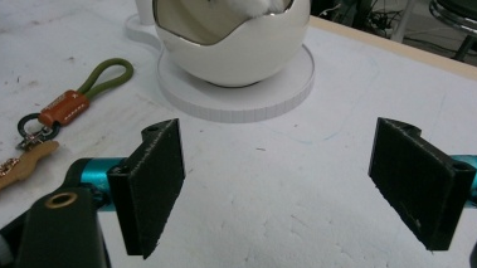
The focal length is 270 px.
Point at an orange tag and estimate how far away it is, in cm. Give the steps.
Pixel: (69, 105)
Opposite edges: (45, 124), (83, 94)
Size in pixels = sqrt((83 - 45)^2 + (124 - 94)^2) = 48 px
Actual size ≈ 4.0 cm
Distance = focal length * actual size / size in pixels = 270 * 4.0 / 48 = 22.5 cm
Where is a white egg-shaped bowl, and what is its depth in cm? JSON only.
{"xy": [232, 48], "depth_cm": 20.1}
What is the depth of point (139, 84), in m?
0.279
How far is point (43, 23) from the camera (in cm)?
36.3
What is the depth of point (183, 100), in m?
0.248
